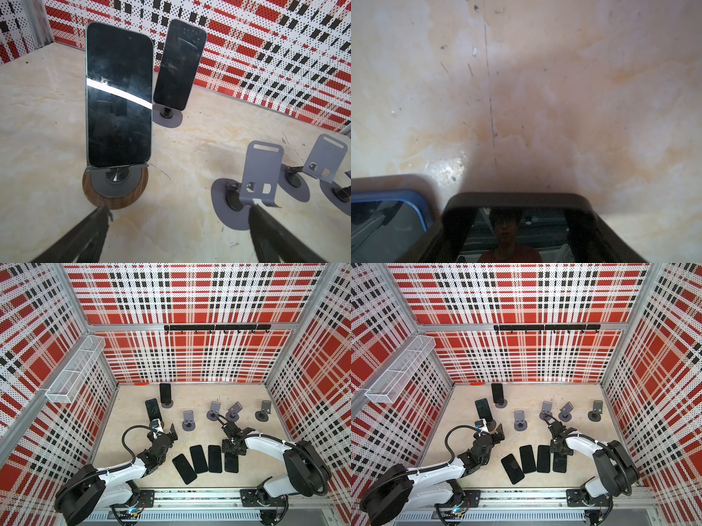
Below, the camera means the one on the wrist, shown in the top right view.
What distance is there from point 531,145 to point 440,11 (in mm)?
75

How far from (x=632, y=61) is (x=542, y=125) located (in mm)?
53

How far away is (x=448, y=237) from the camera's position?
0.254 feet

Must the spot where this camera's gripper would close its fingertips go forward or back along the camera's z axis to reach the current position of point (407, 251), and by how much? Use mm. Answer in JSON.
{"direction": "back", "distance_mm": 38}

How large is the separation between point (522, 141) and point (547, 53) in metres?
0.04

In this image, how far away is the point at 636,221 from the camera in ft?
0.35

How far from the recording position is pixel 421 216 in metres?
0.09

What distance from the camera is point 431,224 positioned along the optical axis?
9.2 centimetres

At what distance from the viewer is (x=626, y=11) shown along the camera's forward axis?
0.229ft

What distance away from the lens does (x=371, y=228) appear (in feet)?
0.28

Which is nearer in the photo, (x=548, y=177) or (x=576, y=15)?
(x=576, y=15)

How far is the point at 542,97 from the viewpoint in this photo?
0.258 ft

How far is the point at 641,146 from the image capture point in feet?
0.30

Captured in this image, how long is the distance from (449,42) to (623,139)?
0.10m

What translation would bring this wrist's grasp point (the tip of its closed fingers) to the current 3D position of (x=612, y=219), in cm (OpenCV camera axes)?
(6.5, 0.8, 1.1)

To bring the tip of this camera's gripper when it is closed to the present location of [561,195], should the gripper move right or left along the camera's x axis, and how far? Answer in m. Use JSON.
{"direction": "right", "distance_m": 0.029}

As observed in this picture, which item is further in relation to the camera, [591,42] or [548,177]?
[548,177]

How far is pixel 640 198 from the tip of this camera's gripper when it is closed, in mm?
82

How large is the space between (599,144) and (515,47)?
0.224 ft

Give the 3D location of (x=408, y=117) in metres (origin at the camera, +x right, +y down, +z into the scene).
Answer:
(-0.065, -0.007, 0.076)

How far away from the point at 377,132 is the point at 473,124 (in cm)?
5.4

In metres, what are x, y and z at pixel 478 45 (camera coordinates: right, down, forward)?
(-0.023, -0.039, 0.069)

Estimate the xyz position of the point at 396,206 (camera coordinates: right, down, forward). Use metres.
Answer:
(-0.077, 0.041, 0.083)

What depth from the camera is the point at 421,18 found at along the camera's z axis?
0.06 m
